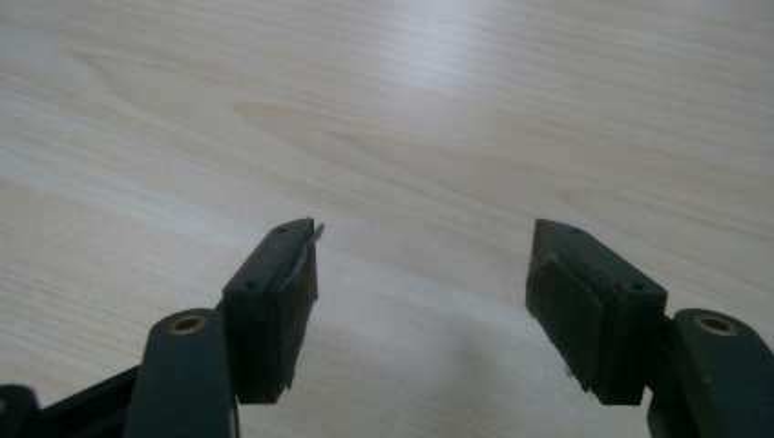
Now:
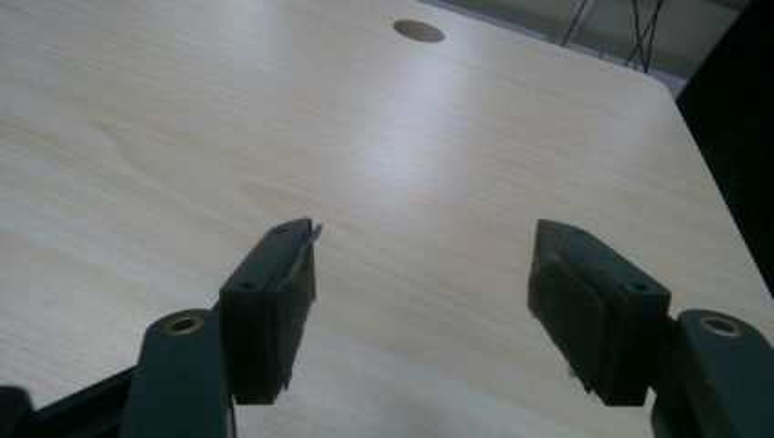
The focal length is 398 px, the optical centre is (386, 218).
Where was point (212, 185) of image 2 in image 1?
[201, 108]
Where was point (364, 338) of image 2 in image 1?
[371, 257]
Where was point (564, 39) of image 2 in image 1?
out of view
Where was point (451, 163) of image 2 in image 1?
[467, 49]
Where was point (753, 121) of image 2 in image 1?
out of view
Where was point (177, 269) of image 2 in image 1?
[176, 202]
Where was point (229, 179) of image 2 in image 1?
[218, 100]
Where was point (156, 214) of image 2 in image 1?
[148, 147]
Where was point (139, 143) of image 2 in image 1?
[121, 70]
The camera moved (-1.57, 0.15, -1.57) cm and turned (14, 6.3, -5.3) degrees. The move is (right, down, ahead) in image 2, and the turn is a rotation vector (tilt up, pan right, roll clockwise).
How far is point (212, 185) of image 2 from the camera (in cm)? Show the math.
In image 1: (201, 108)
Lens distortion: small
With the camera's turn undone = (201, 108) rotated by (-14, -6.3, 5.3) degrees = (161, 186)
Disparity in x = 161 - 212 = -51 px
Pixels from centre = 161 - 386 = -225 px
Depth = (focal length * move right - pixels from centre * move ahead) / disparity = (398 * (-1.57) - (-225) * (-1.57)) / (-51) = (-624.86 - 353.25) / (-51) = -978.11 / (-51) = 19.2 cm
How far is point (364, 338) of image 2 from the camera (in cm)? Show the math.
In image 1: (371, 257)
Lens distortion: small
With the camera's turn undone = (371, 257) rotated by (-14, -6.3, 5.3) degrees = (316, 357)
Disparity in x = 316 - 364 = -48 px
Pixels from centre = 316 - 386 = -70 px
Depth = (focal length * move right - pixels from centre * move ahead) / disparity = (398 * (-1.57) - (-70) * (-1.57)) / (-48) = (-624.86 - 109.9) / (-48) = -734.76 / (-48) = 15.3 cm
